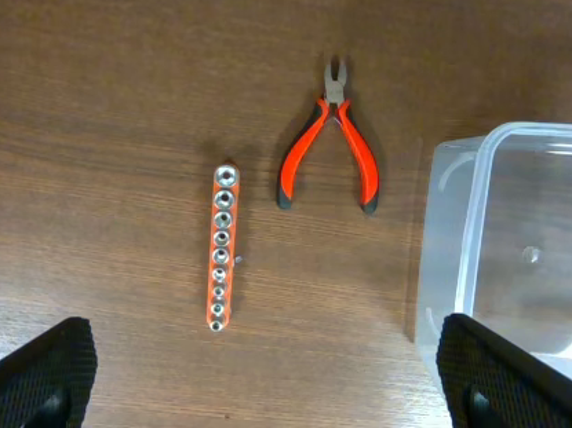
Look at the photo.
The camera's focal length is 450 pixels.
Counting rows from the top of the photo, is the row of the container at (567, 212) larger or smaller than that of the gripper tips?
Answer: The row number is smaller for the container at (567, 212).
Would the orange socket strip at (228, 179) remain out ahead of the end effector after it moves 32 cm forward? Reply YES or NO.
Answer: NO.
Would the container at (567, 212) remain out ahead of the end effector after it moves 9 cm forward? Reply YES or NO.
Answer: YES.
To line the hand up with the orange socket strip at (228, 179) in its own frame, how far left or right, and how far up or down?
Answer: Move the gripper 1.1 in left and 2.5 in down.
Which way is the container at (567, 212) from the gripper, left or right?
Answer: right
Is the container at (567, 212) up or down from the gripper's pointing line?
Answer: For pointing at the container at (567, 212), the required vertical shift in the tool frame is down.
